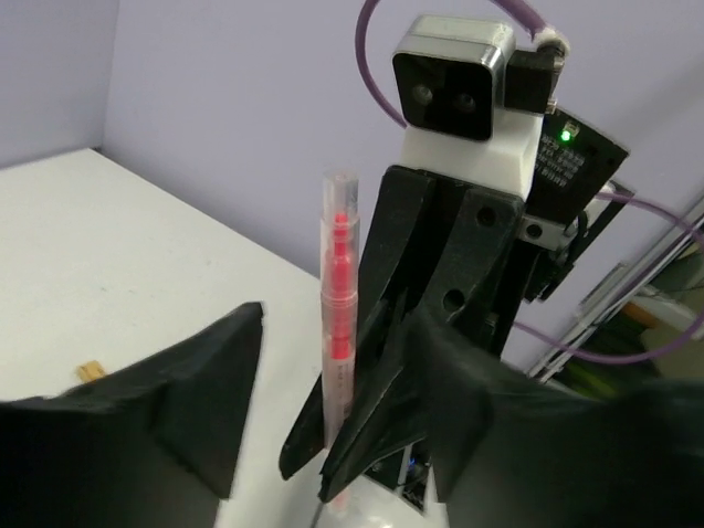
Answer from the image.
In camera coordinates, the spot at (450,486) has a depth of 8.9 cm.
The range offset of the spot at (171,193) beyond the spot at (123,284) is 27.8 cm.
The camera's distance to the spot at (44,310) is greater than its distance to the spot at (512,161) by 36.7 cm.
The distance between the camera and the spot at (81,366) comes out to 50.7 cm.
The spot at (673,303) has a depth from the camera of 74.7 cm.
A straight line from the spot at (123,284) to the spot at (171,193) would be 33.2 cm long.
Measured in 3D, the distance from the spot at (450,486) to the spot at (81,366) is 54.4 cm.
